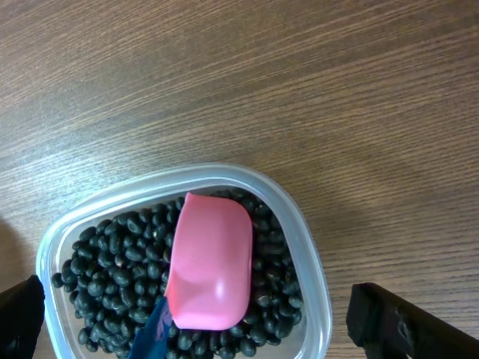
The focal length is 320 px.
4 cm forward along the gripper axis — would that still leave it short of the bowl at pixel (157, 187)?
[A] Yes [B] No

A

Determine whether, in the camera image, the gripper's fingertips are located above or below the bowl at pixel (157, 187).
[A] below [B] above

A

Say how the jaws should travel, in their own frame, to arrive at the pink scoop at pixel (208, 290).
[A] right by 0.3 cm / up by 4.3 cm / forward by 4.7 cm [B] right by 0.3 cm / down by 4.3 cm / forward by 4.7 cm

B

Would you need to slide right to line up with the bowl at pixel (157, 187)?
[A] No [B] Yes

A

